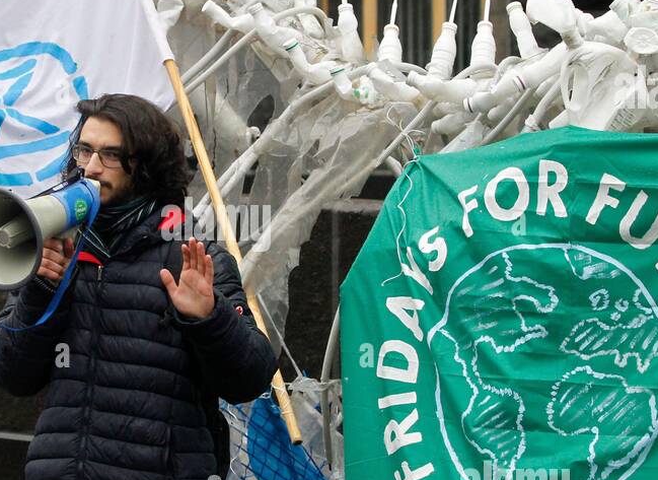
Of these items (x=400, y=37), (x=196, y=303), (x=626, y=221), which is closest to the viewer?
(x=196, y=303)

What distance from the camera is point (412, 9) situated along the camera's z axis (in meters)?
10.7

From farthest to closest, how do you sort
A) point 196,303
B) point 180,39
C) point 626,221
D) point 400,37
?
point 400,37, point 180,39, point 626,221, point 196,303

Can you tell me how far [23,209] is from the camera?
4.75 meters

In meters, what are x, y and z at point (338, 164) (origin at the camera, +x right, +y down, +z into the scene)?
(0.03, -0.26, 6.61)

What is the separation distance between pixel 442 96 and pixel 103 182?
165 centimetres

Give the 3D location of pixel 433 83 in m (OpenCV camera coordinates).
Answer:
(0.34, -0.51, 6.26)

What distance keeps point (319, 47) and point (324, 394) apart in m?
1.20

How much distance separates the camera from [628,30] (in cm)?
589

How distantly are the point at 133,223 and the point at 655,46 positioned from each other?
1.81m

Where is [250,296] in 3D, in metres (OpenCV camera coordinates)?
(-0.26, 0.19, 6.43)

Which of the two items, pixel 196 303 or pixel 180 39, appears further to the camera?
pixel 180 39

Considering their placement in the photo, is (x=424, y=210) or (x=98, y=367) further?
(x=424, y=210)

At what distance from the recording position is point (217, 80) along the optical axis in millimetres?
6827

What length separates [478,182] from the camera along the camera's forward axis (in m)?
5.86

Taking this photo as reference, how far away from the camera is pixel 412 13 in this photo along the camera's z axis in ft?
35.3

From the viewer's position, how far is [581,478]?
18.4ft

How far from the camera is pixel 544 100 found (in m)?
6.06

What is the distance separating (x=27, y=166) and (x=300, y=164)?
101 cm

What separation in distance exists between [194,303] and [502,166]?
1.47 meters

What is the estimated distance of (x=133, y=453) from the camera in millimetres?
4764

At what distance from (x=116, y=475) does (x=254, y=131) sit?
2.29 m

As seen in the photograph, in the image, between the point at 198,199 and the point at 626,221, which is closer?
the point at 626,221
